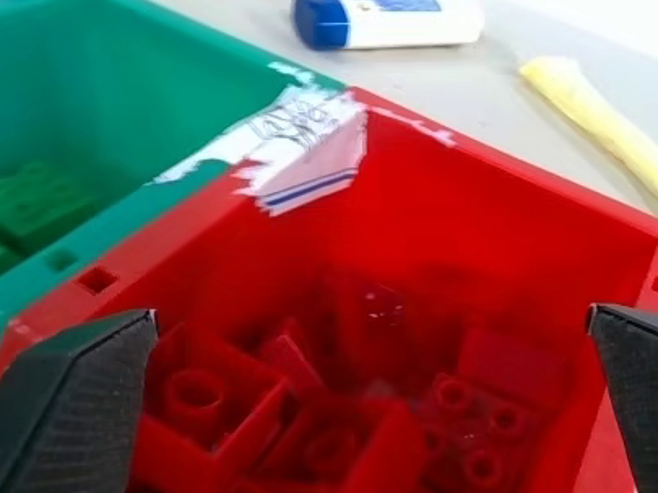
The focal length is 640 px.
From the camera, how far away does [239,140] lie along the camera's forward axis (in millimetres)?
186

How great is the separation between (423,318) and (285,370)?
62mm

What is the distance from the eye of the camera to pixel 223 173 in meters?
0.17

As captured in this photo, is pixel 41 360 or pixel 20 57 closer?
pixel 41 360

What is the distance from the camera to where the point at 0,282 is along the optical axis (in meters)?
0.13

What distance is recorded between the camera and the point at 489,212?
209mm

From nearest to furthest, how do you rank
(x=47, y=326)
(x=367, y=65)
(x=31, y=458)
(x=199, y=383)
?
(x=31, y=458) < (x=47, y=326) < (x=199, y=383) < (x=367, y=65)

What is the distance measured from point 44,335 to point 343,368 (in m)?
0.10

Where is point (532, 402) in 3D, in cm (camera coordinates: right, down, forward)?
(6.1, 4.7, 18.9)

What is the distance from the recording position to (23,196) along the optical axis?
24.1cm

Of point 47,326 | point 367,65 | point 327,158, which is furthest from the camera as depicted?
point 367,65

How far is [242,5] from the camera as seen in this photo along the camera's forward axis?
49.1 cm

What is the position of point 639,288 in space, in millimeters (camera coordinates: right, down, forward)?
(87, 12, 178)

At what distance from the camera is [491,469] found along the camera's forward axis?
0.17m

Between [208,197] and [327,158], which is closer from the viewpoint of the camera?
[208,197]

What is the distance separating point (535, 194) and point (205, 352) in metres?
0.11

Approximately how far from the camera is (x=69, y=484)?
6.8 cm

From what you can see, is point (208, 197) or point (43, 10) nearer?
point (208, 197)

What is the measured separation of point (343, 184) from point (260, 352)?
0.06 m

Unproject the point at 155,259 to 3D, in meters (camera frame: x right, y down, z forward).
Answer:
(-0.038, 0.003, 0.143)

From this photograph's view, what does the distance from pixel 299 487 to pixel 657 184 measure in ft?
0.98

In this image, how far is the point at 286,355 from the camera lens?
18.2 centimetres

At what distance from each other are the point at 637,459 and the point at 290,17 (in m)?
0.45
